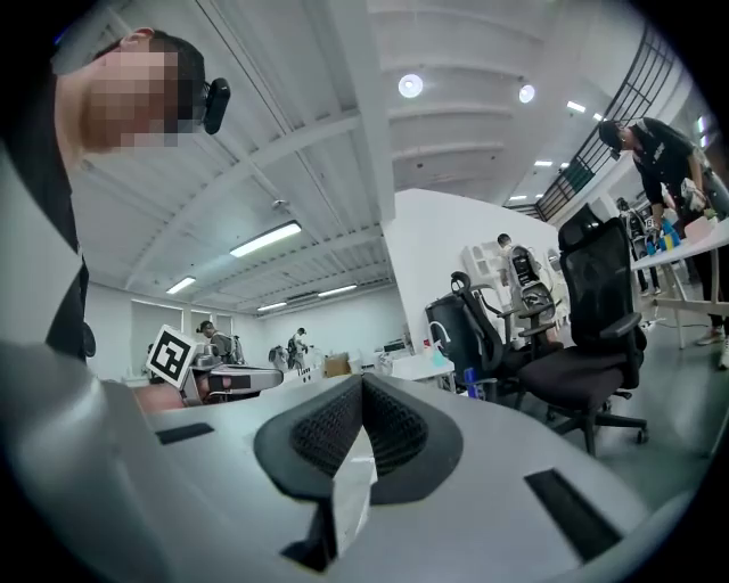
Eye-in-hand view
Straight-line distance, the bottle at (x=469, y=383) to point (x=221, y=320): 6.39 m.
Of the pair the bottle at (x=469, y=383) and point (x=468, y=313), the one farther out is point (x=468, y=313).
The distance between the lens and point (x=221, y=320) is 4.49 m.
Between point (x=431, y=138) and point (x=272, y=188), the one more in the foreground is point (x=272, y=188).
In this image, the depth of point (x=458, y=245) is roughly 3.00 m.
Point (x=296, y=154) lies at roughly 1.40 m from the camera.
The real-world distance between point (x=272, y=188) and point (x=458, y=245) is approximately 3.15 m.
